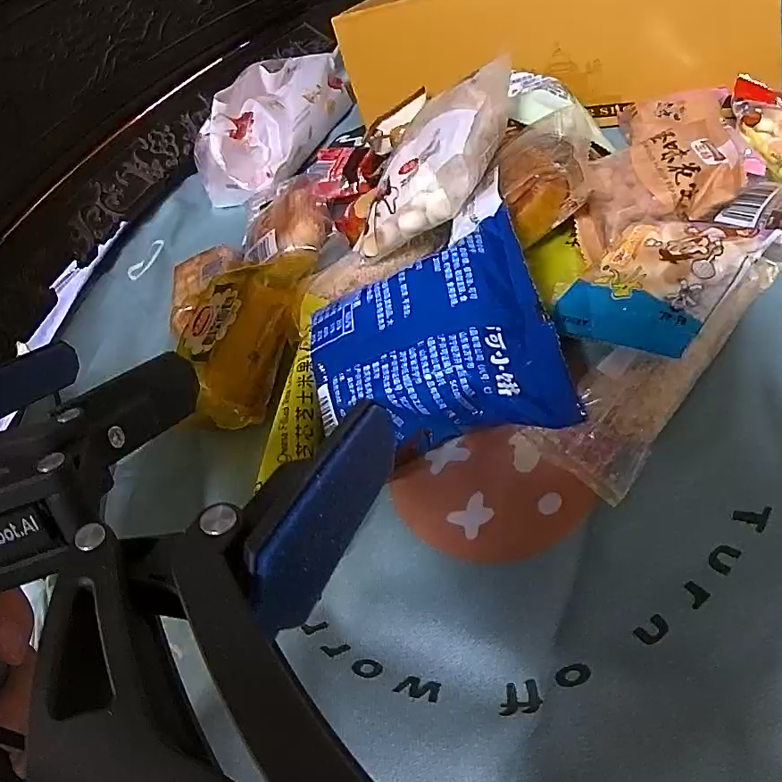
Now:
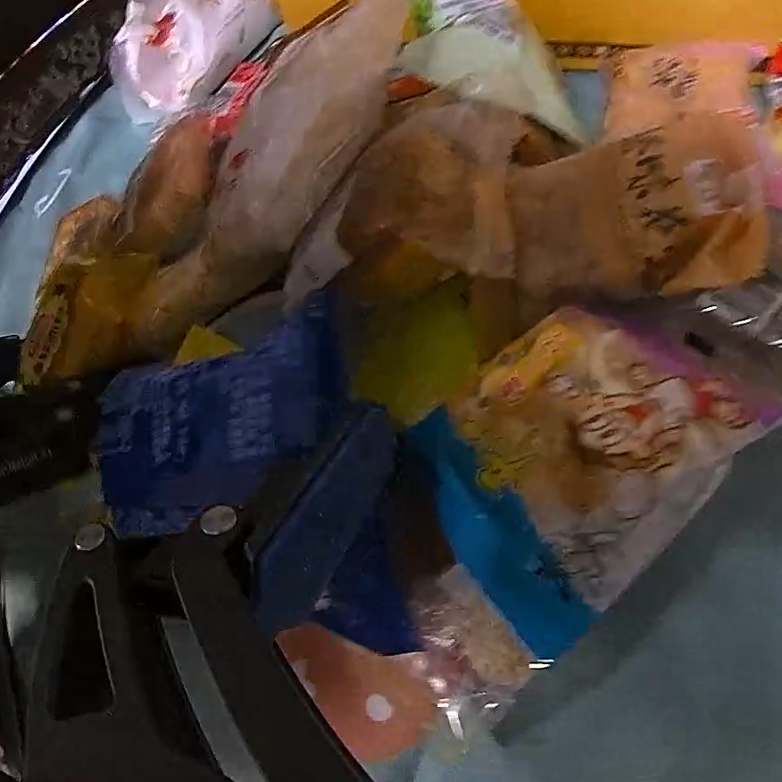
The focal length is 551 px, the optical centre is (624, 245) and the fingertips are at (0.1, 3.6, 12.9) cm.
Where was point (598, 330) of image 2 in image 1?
[662, 223]
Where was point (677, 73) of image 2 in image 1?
[672, 109]
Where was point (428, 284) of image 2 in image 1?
[547, 231]
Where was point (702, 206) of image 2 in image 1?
[706, 160]
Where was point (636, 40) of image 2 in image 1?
[638, 99]
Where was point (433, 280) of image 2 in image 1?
[551, 227]
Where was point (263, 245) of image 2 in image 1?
[434, 217]
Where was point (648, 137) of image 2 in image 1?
[666, 134]
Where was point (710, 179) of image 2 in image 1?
[706, 148]
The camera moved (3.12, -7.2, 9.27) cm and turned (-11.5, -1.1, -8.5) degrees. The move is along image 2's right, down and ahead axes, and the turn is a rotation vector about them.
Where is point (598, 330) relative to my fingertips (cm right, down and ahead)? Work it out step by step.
Same point in image 1: (662, 223)
Lens distortion: small
Without the rotation = (662, 223) rotated by (11.5, 1.1, 8.5) degrees = (685, 117)
Parallax in y = 117 - 330 = -213 px
Pixels from centre = 117 - 245 = -128 px
Depth = (focal length * move down - pixels from centre * move ahead) / parallax = (551 * (-7.2) - (-128) * 9.27) / (-213) = (-3967.2 - (-1186.56)) / (-213) = -2780.64 / (-213) = 13.1 cm
Right of the camera = (x - centre x) * depth / focal length = (598 - 624) * 13.1 / 551 = -0.6 cm
Down from the camera = (y - centre y) * depth / focal length = (330 - 245) * 13.1 / 551 = 2.0 cm
From the fingertips = (right, down, depth) - fingertips = (-0.6, 2.0, 13.1) - (0.1, 3.6, 12.9) = (-0.7, -1.6, 0.2) cm
Between the fingers? maybe
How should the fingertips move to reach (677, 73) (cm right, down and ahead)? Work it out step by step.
Same point in image 1: (672, 109)
Lens distortion: small
Without the rotation = (672, 109) rotated by (11.5, 1.1, 8.5) degrees = (716, -6)
Parallax in y = -6 - 73 = -79 px
Pixels from centre = -6 - 245 = -251 px
Depth = (focal length * move down - pixels from centre * move ahead) / parallax = (551 * (-7.2) - (-251) * 9.27) / (-79) = (-3967.2 - (-2326.77)) / (-79) = -1640.43 / (-79) = 20.8 cm
Right of the camera: about 2.1 cm
Down from the camera: about -6.7 cm
From the fingertips = (right, down, depth) - fingertips = (2.1, -6.7, 20.8) - (0.1, 3.6, 12.9) = (2.0, -10.3, 7.9) cm
Between the fingers? no
